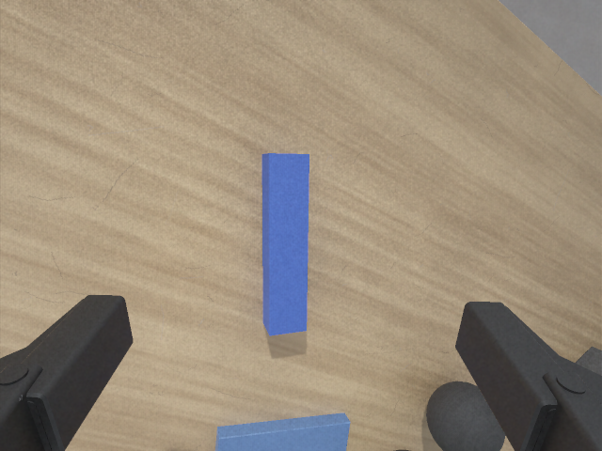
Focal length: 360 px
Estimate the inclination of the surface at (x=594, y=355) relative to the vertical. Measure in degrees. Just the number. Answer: 0
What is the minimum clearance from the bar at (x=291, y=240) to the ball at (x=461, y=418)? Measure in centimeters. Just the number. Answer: 9.8
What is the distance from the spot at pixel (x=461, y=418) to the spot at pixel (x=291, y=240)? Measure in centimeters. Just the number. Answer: 13.9
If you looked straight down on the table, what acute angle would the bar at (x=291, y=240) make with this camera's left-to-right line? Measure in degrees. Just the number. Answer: 89
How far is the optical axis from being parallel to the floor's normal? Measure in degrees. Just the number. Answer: 20
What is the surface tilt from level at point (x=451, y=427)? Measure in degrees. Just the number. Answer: 63
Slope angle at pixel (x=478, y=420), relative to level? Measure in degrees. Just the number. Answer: 43
